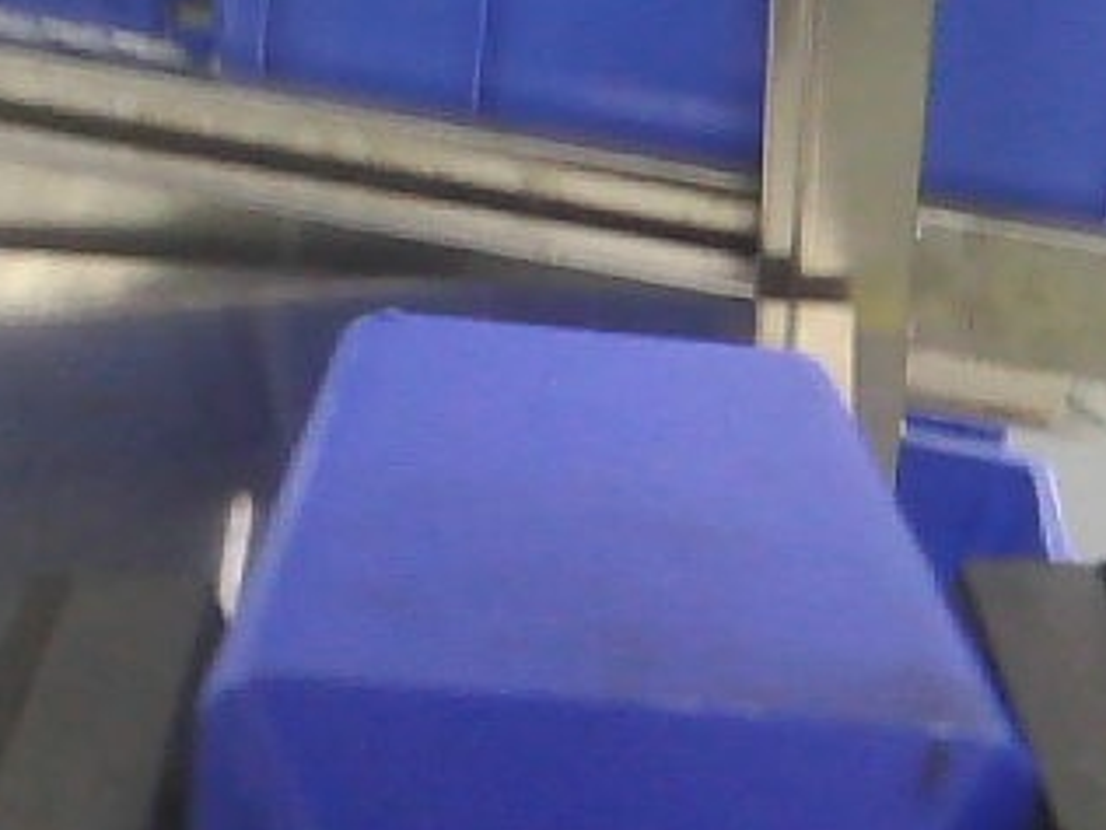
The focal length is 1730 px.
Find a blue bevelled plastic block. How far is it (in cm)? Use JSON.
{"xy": [610, 754], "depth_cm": 8.2}
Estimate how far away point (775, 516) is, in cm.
10.4
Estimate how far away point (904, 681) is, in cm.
8.7
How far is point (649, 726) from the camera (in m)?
0.083
